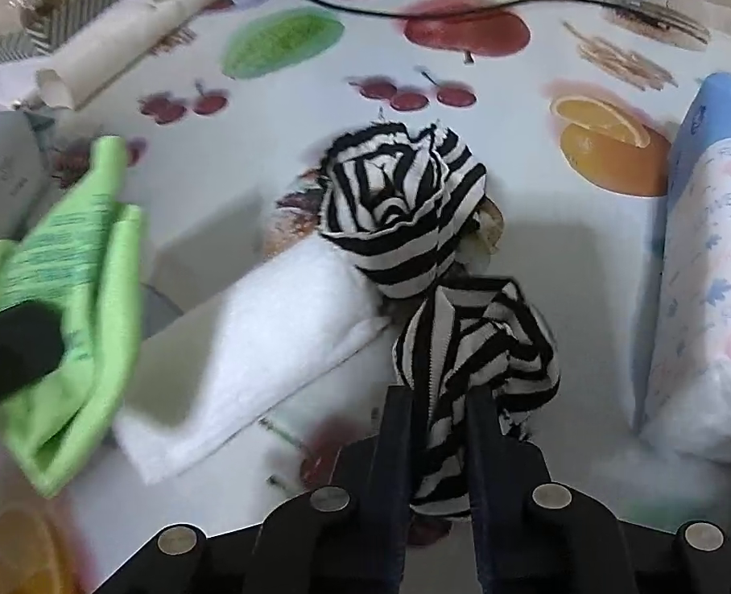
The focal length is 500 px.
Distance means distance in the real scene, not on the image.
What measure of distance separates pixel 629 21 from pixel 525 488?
0.360 metres

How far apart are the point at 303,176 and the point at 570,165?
12.2 cm

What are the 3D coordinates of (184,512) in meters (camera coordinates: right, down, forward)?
(-0.061, 0.070, 0.144)

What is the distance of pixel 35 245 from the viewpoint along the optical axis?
4.21 inches

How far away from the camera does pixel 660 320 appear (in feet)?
0.464

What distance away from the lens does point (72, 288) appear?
0.106 metres

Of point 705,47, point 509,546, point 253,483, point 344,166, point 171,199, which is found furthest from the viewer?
point 705,47

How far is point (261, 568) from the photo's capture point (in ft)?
0.213

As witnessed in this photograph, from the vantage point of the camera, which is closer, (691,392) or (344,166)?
(691,392)

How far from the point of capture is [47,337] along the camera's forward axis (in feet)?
0.338

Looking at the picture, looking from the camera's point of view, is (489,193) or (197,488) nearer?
(197,488)

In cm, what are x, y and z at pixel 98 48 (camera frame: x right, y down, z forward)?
(-19.0, -16.5, 27.4)

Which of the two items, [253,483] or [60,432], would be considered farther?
[253,483]

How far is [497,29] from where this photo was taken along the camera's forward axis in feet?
0.931

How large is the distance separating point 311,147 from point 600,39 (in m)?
0.212

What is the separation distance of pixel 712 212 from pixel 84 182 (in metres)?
0.173

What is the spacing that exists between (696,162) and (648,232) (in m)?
0.047

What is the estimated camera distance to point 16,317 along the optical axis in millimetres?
98

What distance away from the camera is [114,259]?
0.354ft

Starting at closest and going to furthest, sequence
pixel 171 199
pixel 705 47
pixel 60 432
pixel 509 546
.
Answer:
pixel 509 546 → pixel 60 432 → pixel 171 199 → pixel 705 47

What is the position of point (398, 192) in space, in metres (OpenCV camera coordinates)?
(0.011, -0.034, 0.162)

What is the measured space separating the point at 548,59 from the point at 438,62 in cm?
6.8

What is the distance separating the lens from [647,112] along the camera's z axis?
22.7 cm
